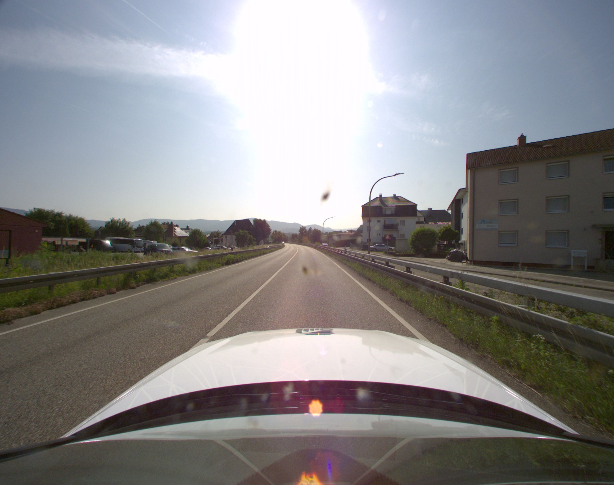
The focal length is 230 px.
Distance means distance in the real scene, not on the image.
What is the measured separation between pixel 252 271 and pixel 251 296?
248 inches

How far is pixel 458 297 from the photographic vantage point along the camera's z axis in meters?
4.31

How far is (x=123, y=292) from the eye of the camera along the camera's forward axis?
7.77 meters

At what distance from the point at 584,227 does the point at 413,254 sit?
55.2 feet

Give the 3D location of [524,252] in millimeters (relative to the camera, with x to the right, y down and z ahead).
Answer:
(17331, 935, 18666)

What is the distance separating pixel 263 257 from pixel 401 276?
1983cm

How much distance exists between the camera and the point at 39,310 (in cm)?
536

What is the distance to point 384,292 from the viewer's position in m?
7.01

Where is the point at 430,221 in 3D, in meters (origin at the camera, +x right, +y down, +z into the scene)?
(37.66, -6.11, 72.46)

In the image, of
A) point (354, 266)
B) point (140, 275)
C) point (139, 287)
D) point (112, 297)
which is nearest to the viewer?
point (112, 297)

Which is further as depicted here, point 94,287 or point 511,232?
point 511,232

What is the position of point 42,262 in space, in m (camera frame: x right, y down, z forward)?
(-17.07, 1.31, 14.60)

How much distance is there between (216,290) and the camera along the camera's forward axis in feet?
24.9

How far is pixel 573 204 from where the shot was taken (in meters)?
17.2

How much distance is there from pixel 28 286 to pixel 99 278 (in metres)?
2.23

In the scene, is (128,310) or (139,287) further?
(139,287)

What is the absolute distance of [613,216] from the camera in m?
16.1

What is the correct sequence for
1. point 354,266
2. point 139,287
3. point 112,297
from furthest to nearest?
1. point 354,266
2. point 139,287
3. point 112,297

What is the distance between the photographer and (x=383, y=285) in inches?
296

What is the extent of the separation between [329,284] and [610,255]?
2531cm

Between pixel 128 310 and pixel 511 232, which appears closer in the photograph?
pixel 128 310

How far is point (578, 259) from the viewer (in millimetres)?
16981

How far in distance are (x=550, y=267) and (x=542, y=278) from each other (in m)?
8.28
